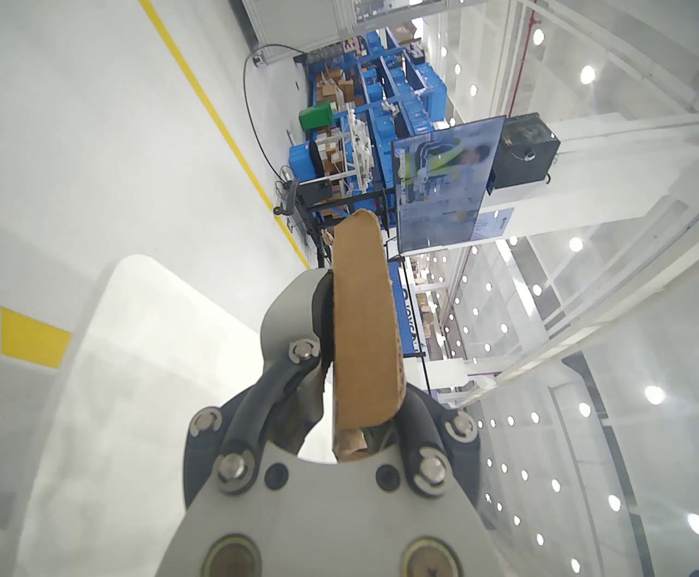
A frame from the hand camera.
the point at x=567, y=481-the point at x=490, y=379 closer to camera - the point at x=567, y=481
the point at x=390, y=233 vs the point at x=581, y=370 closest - the point at x=390, y=233
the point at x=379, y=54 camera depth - 4.49 metres
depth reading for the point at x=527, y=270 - 5.06 metres
